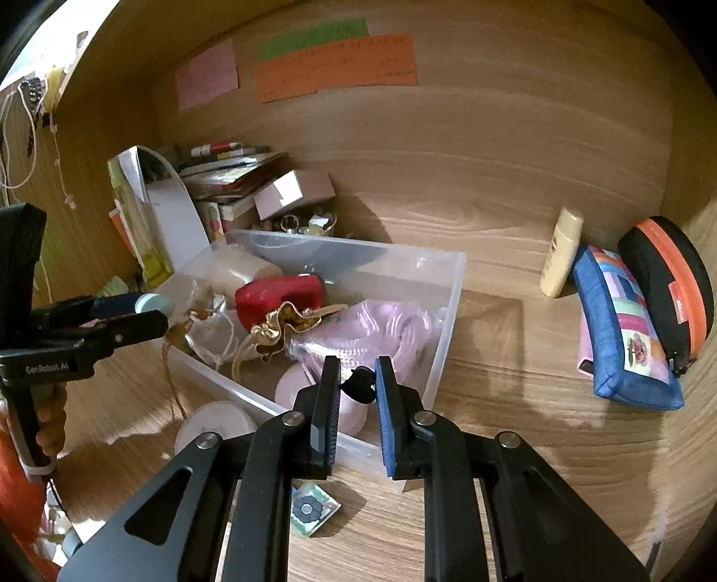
The camera sees the point at (x=144, y=387) at a depth of 215 millimetres.
The z-distance from the camera to the point at (x=287, y=214) is 308 millimetres.
The point at (x=501, y=365) appears at a camera distance of 205 millimetres.
Between the point at (x=404, y=196) and the point at (x=510, y=115), the distance is 158 millimetres.
Between the point at (x=404, y=196) and the point at (x=510, y=115), the lens is nearest to the point at (x=510, y=115).
The vector from the point at (x=401, y=488) to the point at (x=287, y=214) has a length of 294 millimetres.
The estimated distance from the point at (x=144, y=387) to the point at (x=501, y=365) is 344 millimetres.
